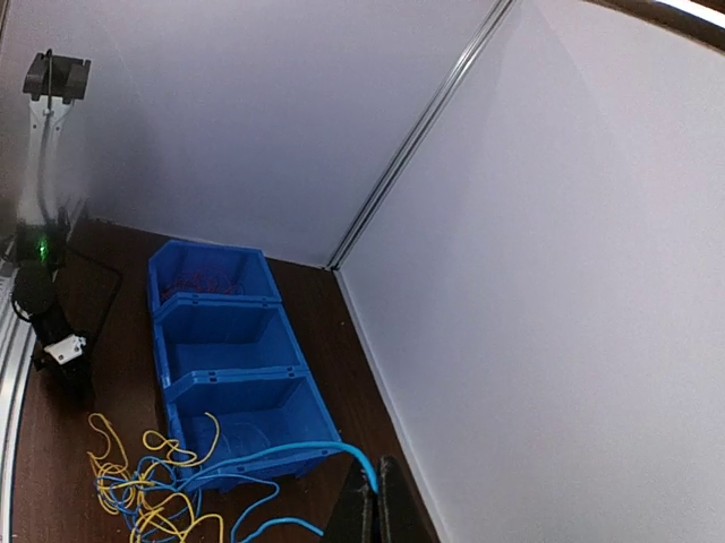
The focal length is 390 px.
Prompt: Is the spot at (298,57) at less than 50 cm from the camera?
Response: No.

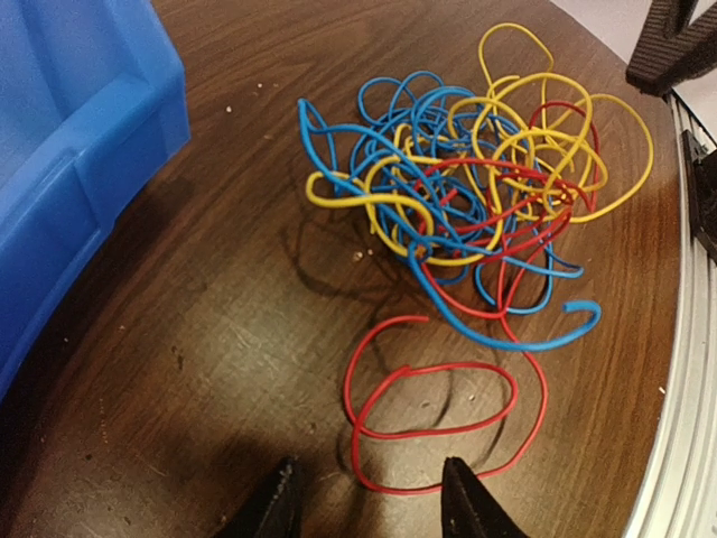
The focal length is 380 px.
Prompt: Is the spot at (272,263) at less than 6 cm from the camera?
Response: No.

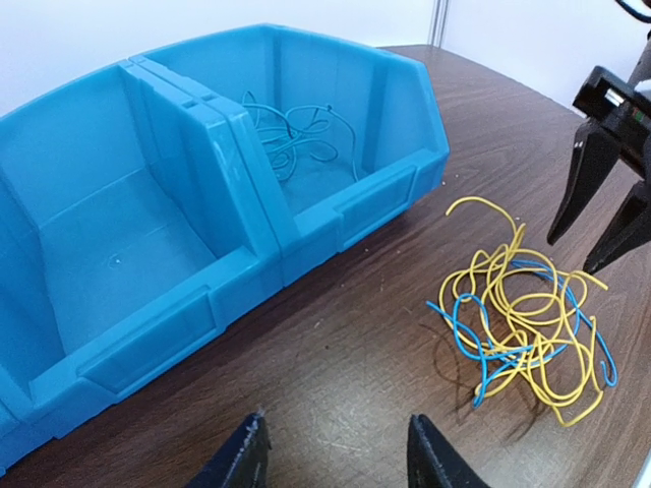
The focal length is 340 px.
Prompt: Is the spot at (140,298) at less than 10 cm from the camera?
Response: No.

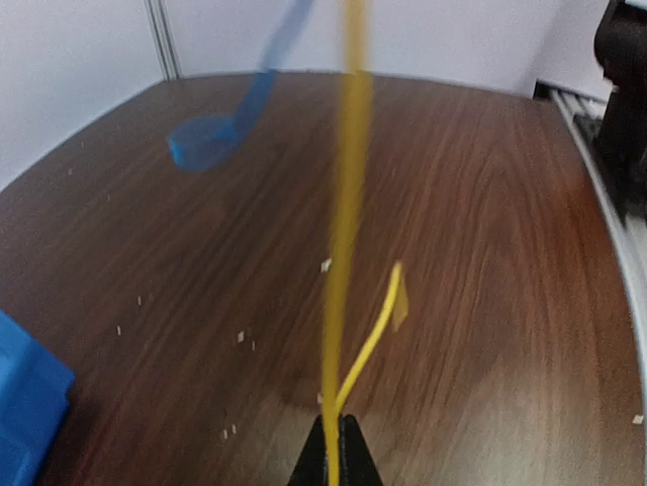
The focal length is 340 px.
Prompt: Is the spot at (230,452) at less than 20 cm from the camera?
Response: Yes.

